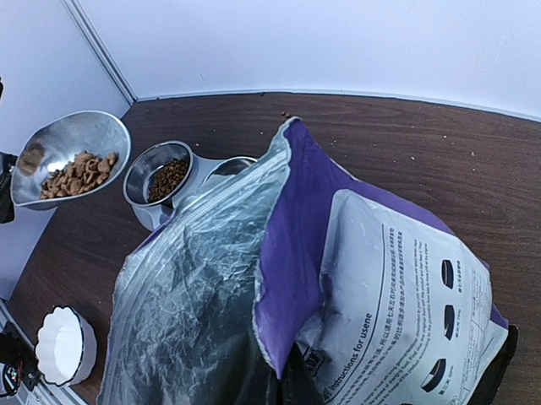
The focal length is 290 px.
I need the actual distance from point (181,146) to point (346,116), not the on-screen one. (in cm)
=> Somewhere around 30.8cm.
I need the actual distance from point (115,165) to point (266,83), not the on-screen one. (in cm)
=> Somewhere around 56.1cm.
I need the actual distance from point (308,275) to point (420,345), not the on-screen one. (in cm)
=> Somewhere around 5.8cm.
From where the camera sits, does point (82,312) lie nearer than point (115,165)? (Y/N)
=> N.
